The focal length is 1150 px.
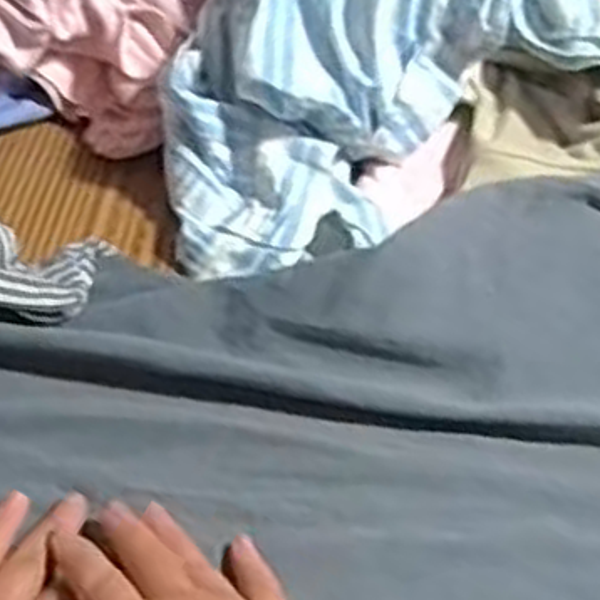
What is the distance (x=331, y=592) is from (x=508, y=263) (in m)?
0.233

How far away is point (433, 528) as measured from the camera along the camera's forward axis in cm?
56.5

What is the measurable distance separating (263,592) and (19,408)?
0.181m

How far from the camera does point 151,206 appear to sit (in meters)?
0.741

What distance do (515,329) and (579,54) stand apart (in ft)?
0.673

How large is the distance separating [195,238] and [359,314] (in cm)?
11.7

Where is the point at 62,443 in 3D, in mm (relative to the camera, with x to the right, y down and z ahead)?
(-122, 74, 592)

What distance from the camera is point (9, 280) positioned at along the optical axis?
2.099 ft

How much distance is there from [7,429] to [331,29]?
0.301 meters

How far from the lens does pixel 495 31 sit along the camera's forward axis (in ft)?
2.351

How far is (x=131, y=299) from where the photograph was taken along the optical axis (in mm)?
652

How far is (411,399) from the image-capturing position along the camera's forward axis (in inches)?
24.56

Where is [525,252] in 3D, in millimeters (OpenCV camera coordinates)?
(133, -28, 677)

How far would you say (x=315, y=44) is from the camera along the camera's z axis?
27.96 inches

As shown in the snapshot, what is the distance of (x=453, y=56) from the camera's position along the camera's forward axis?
73.2 centimetres

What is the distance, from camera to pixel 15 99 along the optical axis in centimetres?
77.6

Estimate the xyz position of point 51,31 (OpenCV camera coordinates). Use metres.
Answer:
(-0.154, -0.166, 0.713)
